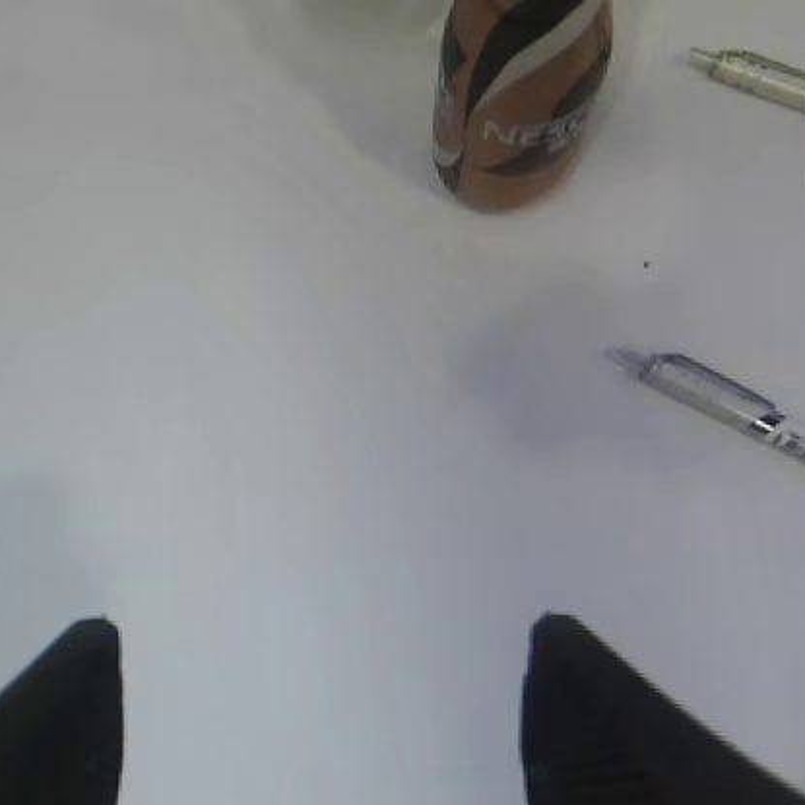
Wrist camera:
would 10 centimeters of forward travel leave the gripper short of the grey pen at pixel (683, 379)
yes

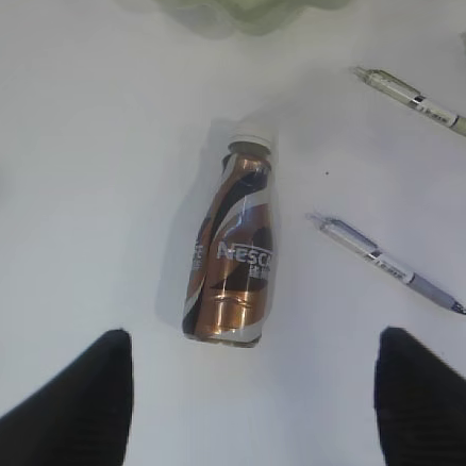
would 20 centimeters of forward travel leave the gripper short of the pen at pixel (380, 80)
yes

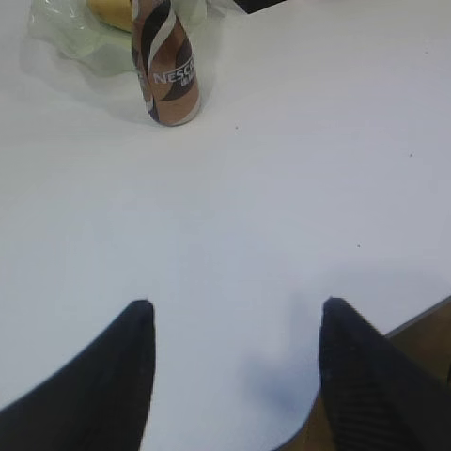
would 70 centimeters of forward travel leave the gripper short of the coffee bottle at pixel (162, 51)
no

